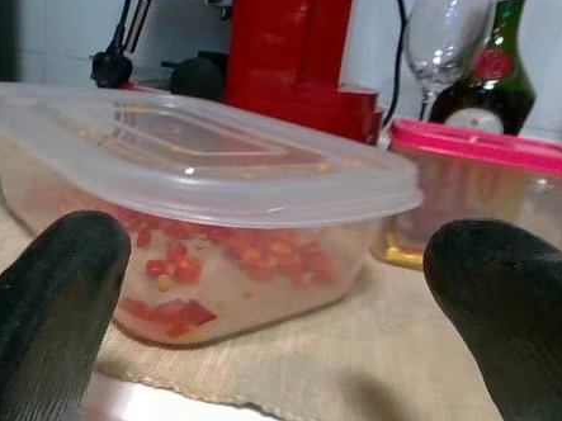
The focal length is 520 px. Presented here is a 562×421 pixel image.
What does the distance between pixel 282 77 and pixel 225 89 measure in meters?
0.05

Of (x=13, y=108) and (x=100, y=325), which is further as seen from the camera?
(x=13, y=108)

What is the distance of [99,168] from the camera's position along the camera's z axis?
5.34 inches

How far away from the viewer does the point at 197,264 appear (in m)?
0.14

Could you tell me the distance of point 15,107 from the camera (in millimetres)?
191

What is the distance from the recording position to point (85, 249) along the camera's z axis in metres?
0.08

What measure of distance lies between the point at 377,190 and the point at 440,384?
0.06 meters

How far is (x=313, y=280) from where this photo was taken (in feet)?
0.58

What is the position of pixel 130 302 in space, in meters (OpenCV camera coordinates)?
(-0.045, 0.027, 0.147)

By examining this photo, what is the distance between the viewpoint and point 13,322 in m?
0.06

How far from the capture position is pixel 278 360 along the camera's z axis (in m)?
0.16

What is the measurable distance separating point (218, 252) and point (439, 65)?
43.5 cm

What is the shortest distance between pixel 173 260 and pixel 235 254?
0.02m

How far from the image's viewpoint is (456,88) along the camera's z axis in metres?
0.51

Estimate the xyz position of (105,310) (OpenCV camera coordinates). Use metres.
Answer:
(-0.031, 0.018, 0.089)

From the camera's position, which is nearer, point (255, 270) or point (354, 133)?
point (255, 270)

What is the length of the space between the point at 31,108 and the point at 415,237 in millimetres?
186

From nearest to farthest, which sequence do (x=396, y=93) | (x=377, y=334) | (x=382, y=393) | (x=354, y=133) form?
(x=382, y=393), (x=377, y=334), (x=354, y=133), (x=396, y=93)

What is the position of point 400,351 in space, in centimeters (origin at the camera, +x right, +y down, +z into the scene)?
(4.0, 4.8, 17.6)

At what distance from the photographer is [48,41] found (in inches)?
26.20

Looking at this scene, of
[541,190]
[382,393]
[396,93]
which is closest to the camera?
[382,393]

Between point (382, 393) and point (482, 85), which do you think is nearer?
point (382, 393)

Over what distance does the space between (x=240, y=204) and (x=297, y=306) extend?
0.06 m
